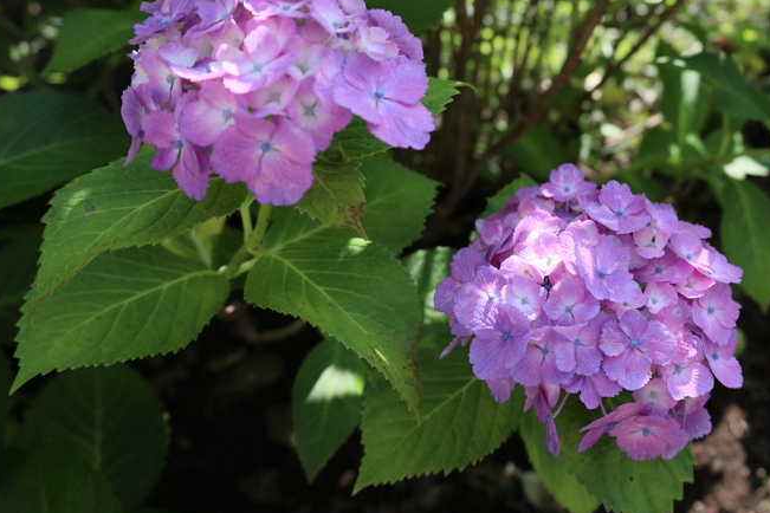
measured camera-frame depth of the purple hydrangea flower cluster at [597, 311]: 0.421 metres
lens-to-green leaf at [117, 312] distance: 0.461 metres
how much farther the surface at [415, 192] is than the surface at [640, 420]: 0.140 metres
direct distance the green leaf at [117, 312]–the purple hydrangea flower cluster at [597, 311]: 0.235 metres
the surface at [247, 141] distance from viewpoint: 0.369 metres
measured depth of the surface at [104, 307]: 0.458 metres
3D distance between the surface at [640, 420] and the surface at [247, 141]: 0.215 metres
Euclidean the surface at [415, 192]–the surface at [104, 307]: 0.185 metres
